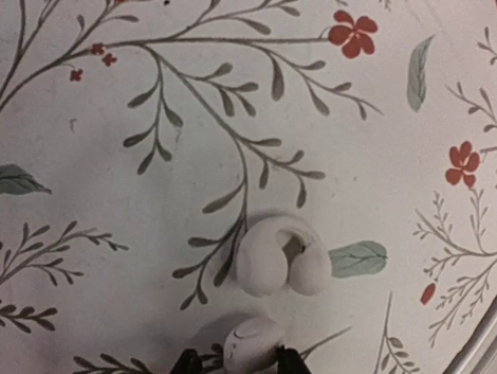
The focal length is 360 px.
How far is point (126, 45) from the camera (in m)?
0.095
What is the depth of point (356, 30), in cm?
10.7
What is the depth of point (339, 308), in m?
0.109
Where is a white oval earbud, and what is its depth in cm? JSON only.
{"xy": [264, 269], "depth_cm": 9.1}
